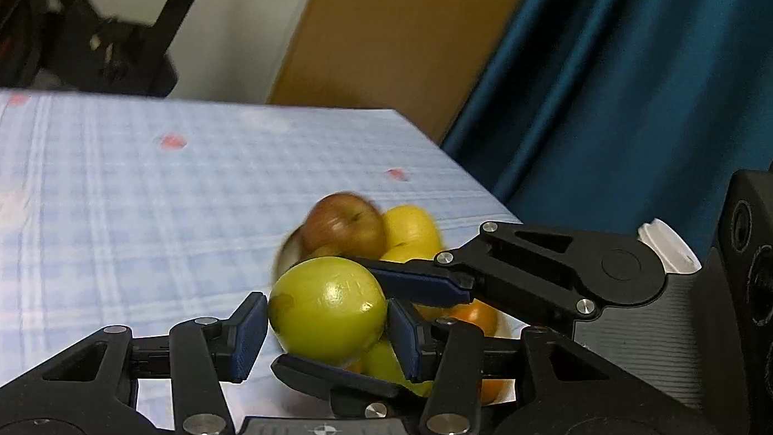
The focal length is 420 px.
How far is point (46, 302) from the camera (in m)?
0.19
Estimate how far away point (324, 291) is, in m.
0.14
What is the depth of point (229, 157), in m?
0.38
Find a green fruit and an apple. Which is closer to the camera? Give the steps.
Green fruit: pixel (326, 305), depth ≈ 14.1 cm
Apple: pixel (344, 223), depth ≈ 26.4 cm
Comparison: 14.1 < 26.4
Closer: green fruit
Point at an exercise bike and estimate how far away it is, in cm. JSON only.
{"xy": [30, 18], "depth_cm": 76.3}
